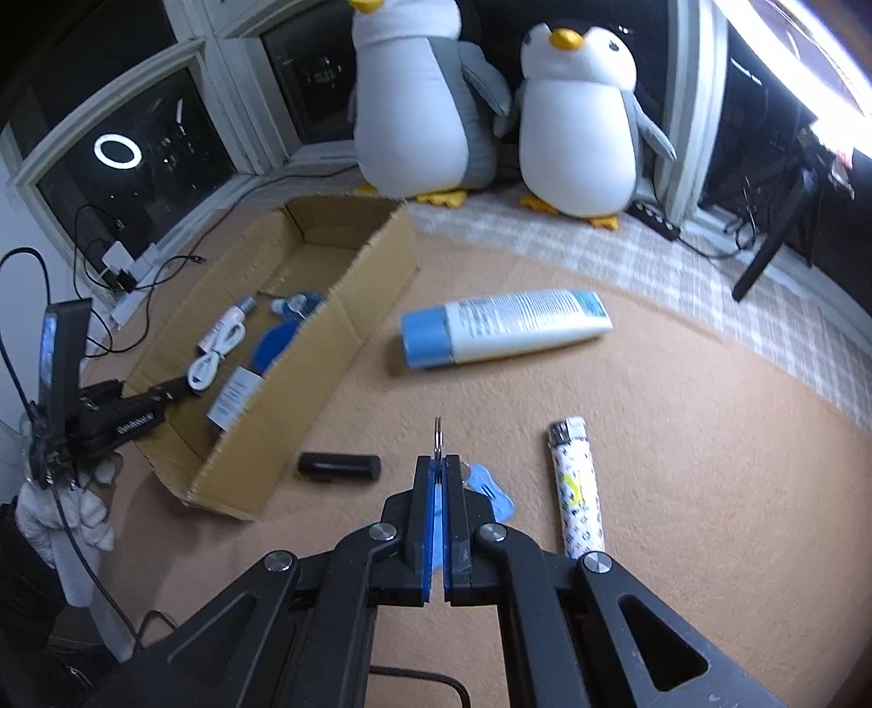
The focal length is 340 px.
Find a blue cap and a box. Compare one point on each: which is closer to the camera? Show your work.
Blue cap: at (425, 328), depth ≈ 21.3 cm
Box: at (349, 249), depth ≈ 31.2 cm
Comparison: 21.3 < 31.2
Closer: blue cap
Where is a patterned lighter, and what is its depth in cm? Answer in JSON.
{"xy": [567, 436], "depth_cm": 18.1}
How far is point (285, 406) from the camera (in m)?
0.19
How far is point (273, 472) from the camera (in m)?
0.19
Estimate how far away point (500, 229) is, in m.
0.30
